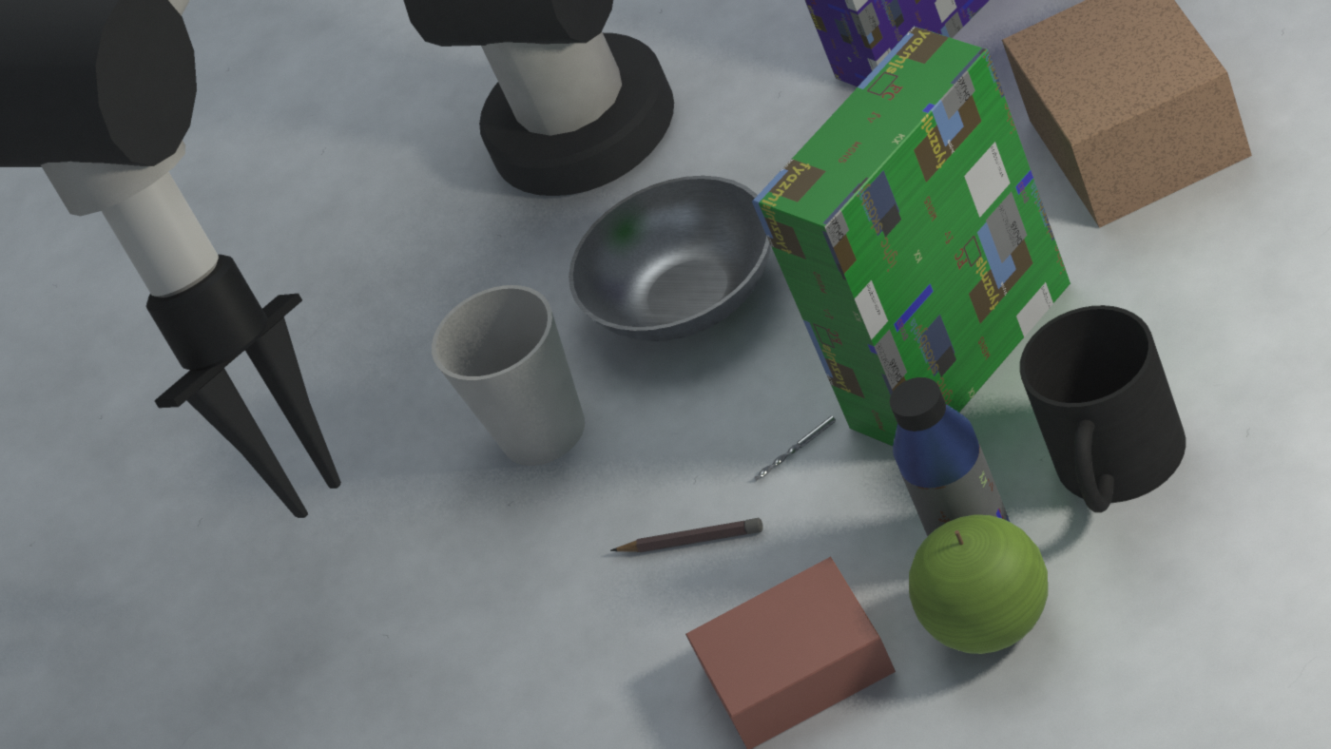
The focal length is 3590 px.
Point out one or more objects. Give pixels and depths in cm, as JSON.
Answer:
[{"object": "cup", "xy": [511, 372], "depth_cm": 222.7}]

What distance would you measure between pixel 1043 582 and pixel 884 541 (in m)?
0.143

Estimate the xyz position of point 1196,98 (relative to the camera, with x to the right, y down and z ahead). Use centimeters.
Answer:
(33.1, -17.2, 223.7)

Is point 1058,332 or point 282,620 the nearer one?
point 1058,332

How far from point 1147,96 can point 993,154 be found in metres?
0.140

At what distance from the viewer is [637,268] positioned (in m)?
2.386

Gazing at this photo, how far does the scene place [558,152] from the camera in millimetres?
2452

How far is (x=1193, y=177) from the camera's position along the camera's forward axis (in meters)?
2.278

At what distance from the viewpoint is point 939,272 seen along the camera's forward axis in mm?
2152

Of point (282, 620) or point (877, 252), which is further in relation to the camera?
point (282, 620)

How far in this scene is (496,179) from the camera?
2510 millimetres

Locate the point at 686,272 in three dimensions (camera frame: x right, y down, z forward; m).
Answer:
(0.014, -0.068, 2.374)

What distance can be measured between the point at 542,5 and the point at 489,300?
20.9 centimetres

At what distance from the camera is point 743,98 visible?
2.483 meters

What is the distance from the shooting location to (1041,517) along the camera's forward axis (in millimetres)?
2132

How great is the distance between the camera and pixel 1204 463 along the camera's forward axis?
2119 millimetres

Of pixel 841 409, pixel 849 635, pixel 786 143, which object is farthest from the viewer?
pixel 786 143

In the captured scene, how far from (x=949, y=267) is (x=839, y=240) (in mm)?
112
